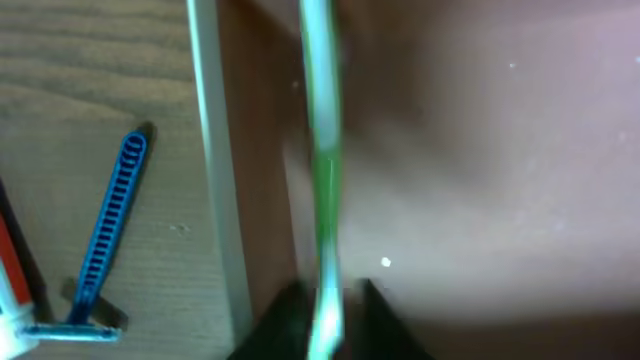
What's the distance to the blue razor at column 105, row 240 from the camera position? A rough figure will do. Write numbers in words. one hundred sixty-six millimetres
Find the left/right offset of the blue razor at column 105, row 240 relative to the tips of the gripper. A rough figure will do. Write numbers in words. left: one hundred eleven millimetres
